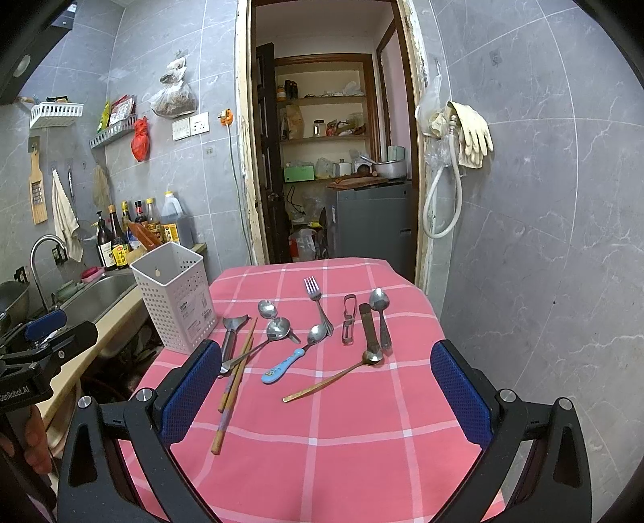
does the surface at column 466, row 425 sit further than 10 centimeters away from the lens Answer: No.
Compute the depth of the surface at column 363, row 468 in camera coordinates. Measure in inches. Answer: Along the camera's viewing axis, the surface at column 363, row 468 is 7.2 inches out.
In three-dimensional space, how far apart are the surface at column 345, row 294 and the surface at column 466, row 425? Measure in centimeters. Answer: From the surface at column 345, row 294 to the surface at column 466, row 425 it is 44.3 centimeters.
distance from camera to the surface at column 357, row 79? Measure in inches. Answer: The surface at column 357, row 79 has a depth from the camera of 69.6 inches.
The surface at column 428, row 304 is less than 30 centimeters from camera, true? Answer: No.
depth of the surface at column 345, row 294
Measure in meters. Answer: The depth of the surface at column 345, row 294 is 0.509 meters.
